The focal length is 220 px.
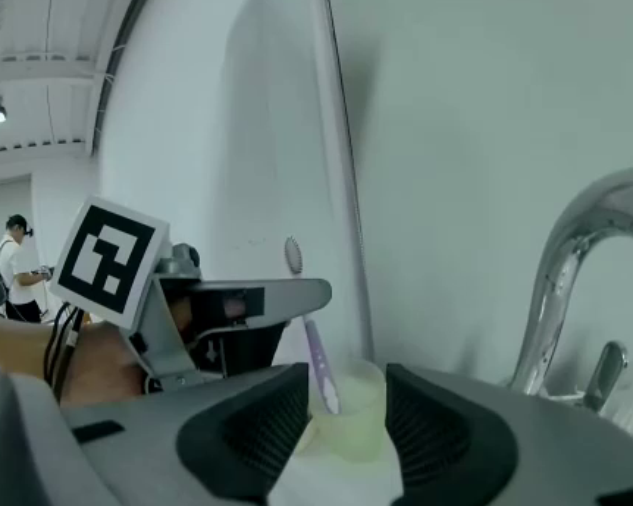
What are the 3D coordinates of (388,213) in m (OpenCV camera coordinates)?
(0.120, -0.067, 0.354)

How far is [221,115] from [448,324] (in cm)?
54.8

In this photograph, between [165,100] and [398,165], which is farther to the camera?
[165,100]

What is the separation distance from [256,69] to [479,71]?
34.7 cm

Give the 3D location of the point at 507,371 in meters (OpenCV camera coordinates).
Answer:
(0.317, 0.207, 0.268)

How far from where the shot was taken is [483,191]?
25.8cm

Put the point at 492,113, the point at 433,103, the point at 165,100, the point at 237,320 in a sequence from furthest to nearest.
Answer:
the point at 165,100 > the point at 433,103 > the point at 492,113 > the point at 237,320

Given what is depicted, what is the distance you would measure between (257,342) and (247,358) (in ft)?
0.06

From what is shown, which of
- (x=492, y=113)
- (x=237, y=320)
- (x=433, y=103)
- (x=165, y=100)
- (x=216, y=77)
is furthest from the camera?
(x=165, y=100)

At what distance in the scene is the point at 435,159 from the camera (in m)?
0.29

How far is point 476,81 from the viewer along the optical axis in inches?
8.82

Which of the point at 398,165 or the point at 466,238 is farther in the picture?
the point at 398,165

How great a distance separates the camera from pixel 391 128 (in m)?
0.32

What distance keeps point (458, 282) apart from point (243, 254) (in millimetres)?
366

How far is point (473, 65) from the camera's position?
21.9 cm

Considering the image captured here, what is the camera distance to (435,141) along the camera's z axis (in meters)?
0.28

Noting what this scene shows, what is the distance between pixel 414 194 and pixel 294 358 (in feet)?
1.09

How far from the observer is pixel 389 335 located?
1.298 ft

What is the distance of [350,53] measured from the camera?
0.33 m

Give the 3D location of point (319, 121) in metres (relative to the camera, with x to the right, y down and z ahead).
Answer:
(0.001, -0.240, 0.368)

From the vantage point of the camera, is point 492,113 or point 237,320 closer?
point 237,320

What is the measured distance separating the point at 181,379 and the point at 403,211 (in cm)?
34.7

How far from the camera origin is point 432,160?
294 millimetres
